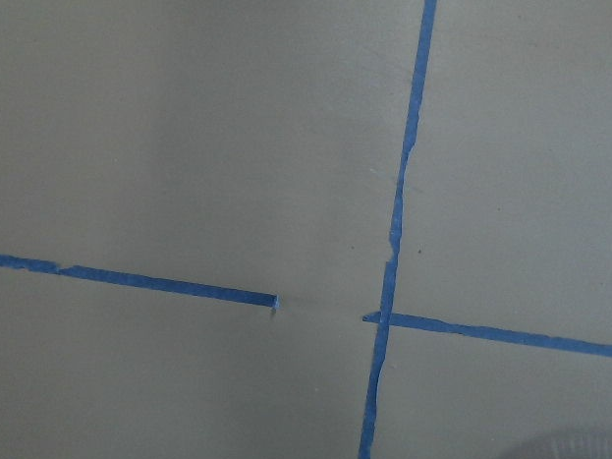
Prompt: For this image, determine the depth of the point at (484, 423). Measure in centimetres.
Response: 36.0

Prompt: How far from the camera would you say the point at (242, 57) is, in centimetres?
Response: 37.8

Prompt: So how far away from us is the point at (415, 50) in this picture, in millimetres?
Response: 377

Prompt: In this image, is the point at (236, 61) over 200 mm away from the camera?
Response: Yep

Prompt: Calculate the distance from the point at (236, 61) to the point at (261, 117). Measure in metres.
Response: 0.052

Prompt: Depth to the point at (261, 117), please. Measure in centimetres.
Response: 37.5

